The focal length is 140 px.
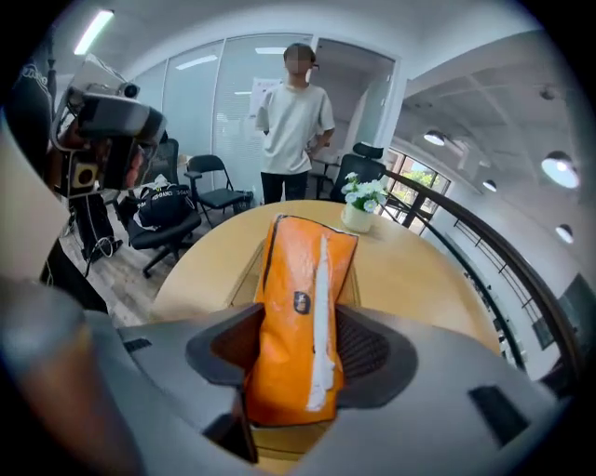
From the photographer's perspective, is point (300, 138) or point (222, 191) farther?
point (222, 191)

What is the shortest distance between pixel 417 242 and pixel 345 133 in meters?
2.73

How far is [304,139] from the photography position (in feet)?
2.40

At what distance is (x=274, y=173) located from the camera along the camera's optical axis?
82.0 cm

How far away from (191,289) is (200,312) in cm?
4.7

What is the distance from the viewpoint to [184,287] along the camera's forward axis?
185mm

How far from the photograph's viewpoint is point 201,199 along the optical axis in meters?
1.01

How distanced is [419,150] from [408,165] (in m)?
0.47

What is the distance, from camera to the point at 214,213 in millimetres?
1618

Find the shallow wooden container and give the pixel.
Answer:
(245, 273)

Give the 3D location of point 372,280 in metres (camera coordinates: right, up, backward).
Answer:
(0.152, -0.095, -0.260)

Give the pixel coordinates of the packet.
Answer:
[298, 307]

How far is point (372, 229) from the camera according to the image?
44.3 centimetres

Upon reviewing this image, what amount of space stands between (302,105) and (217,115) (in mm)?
1050

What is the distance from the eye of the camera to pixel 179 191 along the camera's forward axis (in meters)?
0.68

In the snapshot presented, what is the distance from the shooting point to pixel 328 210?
0.50m

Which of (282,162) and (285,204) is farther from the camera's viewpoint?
(282,162)

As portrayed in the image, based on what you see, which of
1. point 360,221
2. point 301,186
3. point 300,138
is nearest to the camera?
point 360,221

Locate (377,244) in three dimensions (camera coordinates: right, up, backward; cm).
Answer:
(22.7, -3.2, -37.2)
